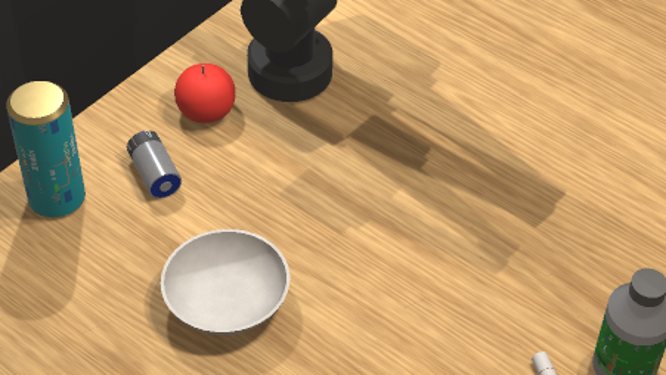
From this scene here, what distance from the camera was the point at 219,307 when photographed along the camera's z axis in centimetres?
122.8

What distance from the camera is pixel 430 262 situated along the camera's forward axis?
1269 mm

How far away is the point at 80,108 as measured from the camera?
70.11 inches

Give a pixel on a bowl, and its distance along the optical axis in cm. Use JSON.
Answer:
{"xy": [225, 281], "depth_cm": 124.7}

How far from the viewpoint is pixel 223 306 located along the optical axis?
48.38 inches

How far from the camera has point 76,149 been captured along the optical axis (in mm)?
1257

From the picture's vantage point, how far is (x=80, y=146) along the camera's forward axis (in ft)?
4.45

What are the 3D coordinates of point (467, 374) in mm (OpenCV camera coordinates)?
(116, 161, 1190)

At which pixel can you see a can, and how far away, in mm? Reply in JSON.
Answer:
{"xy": [46, 148], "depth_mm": 1222}

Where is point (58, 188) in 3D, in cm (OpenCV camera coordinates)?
(-24.9, 0.0, 126.3)

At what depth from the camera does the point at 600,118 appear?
139.3 centimetres

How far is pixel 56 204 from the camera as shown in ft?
4.20

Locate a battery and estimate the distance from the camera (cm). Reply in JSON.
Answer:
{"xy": [154, 164], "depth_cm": 129.9}
